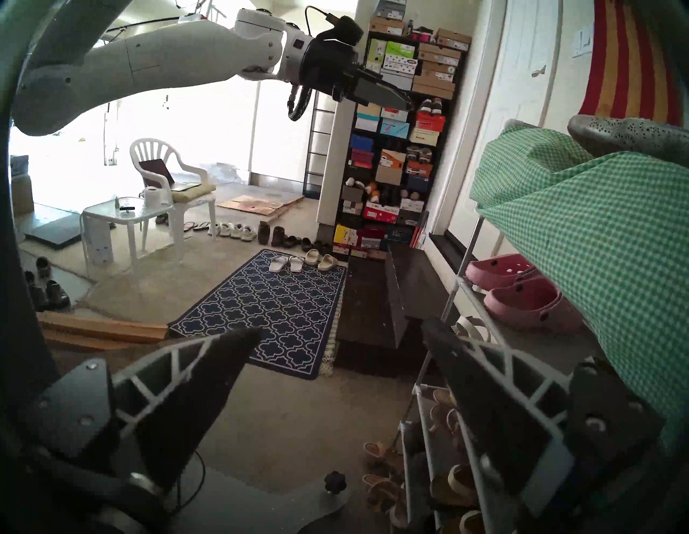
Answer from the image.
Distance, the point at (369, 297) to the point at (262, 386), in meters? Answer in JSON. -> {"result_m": 0.759}
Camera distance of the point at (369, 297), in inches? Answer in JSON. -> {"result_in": 59.9}
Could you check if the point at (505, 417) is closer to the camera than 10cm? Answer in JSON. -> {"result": true}
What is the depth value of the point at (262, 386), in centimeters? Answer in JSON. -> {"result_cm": 102.4}
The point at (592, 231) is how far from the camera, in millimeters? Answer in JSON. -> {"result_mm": 186}
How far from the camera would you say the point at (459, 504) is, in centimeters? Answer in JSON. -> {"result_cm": 37.4}
